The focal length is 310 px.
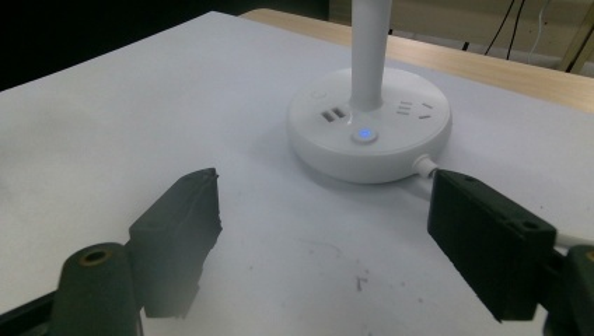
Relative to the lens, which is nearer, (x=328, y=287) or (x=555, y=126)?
(x=328, y=287)

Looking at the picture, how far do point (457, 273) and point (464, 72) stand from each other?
260 mm

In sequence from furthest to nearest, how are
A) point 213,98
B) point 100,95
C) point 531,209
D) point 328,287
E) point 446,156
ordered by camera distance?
1. point 100,95
2. point 213,98
3. point 446,156
4. point 531,209
5. point 328,287

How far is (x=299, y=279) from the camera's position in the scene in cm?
16.1

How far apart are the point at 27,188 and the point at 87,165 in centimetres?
4.4

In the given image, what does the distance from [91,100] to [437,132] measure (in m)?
0.348

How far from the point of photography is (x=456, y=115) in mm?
246

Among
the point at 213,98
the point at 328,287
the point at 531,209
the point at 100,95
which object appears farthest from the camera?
the point at 100,95

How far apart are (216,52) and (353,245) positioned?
0.320 meters

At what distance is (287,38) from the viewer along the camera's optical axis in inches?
15.60

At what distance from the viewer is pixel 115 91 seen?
1.118 feet

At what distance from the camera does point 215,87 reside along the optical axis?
0.323 metres

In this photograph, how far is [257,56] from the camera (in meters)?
0.367

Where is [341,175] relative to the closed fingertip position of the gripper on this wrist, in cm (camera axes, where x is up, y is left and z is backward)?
(0.1, -2.0, -8.3)

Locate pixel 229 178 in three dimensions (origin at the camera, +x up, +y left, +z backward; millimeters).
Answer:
(-8, 49, -221)

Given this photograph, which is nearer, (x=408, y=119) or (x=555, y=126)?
(x=408, y=119)

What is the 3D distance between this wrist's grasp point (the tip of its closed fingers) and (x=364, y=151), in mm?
79

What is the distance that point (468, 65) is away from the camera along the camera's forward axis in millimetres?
341

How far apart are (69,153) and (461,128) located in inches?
12.93

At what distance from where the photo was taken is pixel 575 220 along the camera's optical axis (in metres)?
0.168

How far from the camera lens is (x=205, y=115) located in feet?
0.935

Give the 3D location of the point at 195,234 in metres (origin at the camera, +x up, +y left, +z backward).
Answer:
(-0.017, 0.026, -0.077)

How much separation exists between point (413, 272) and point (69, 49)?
2.780 ft

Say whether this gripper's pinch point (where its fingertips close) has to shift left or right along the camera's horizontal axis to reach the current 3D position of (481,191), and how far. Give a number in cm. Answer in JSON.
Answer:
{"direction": "right", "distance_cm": 4.1}

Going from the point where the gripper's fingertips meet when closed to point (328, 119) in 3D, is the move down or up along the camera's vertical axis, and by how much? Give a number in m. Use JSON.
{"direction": "up", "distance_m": 0.039}

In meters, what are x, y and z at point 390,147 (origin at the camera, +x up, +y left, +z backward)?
(0.012, -0.056, -0.182)
